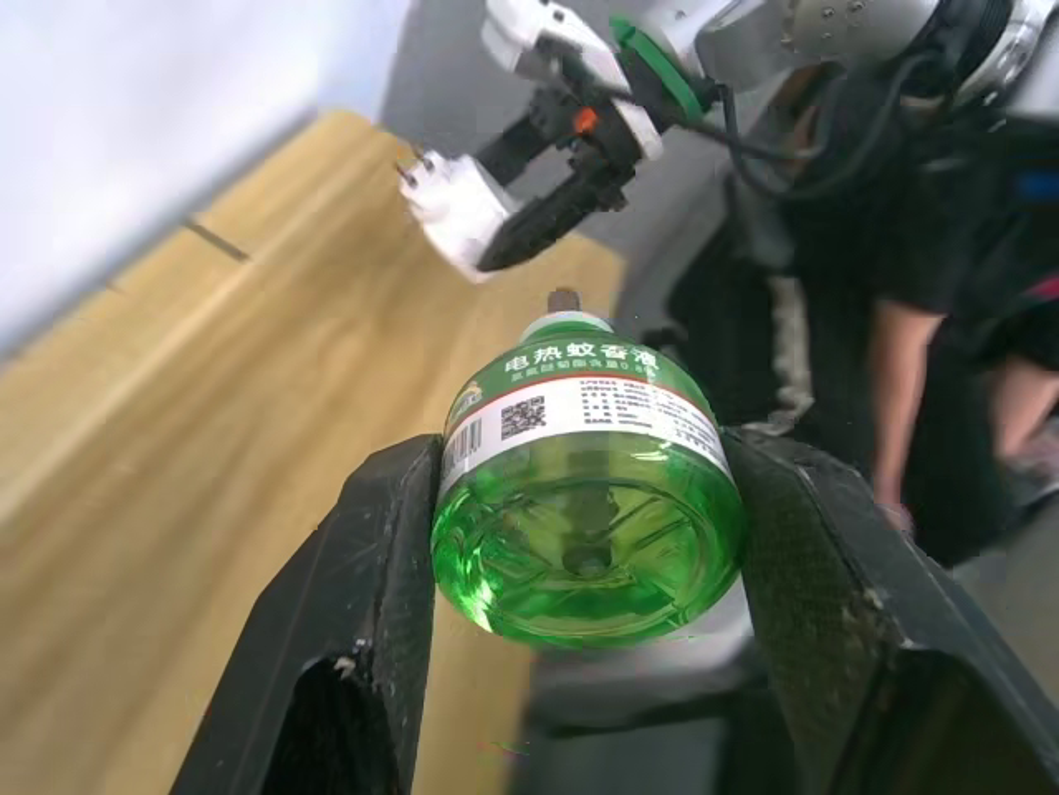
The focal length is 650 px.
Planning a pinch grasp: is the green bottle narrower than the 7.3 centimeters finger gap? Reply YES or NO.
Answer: YES
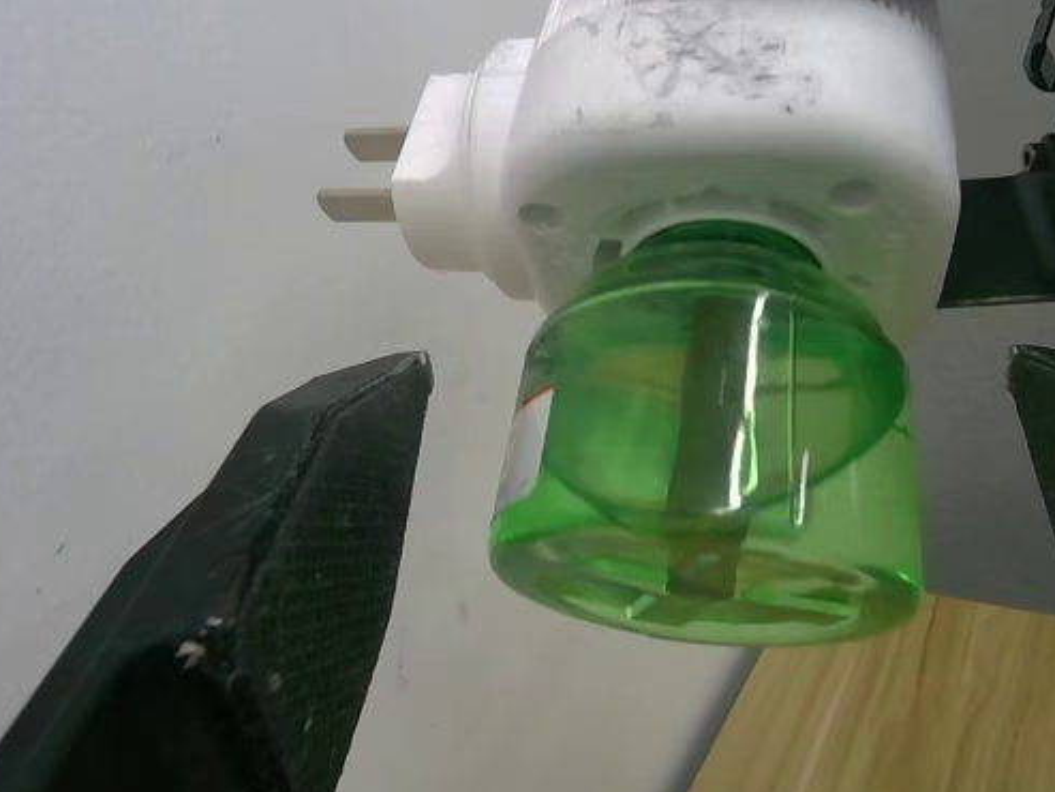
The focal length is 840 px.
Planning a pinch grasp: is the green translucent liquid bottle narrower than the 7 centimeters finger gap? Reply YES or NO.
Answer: YES
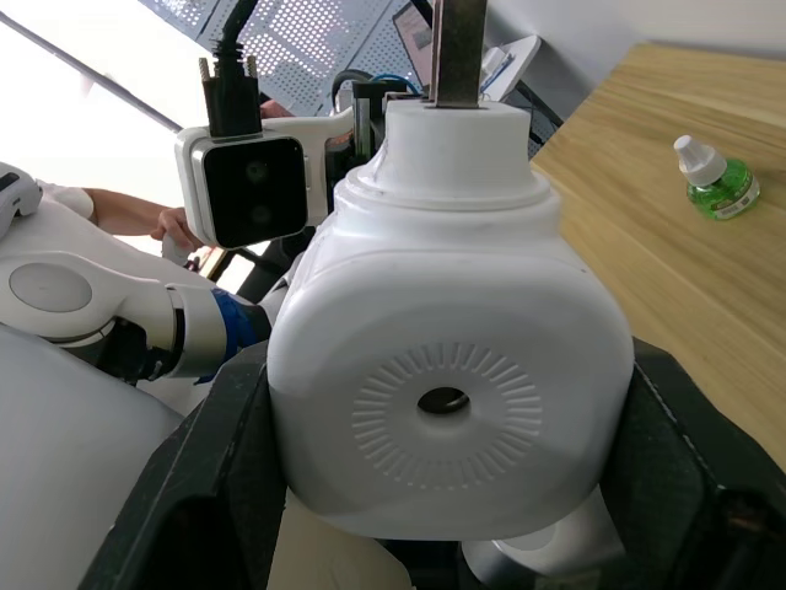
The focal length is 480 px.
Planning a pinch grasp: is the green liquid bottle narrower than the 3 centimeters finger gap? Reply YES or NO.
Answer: NO
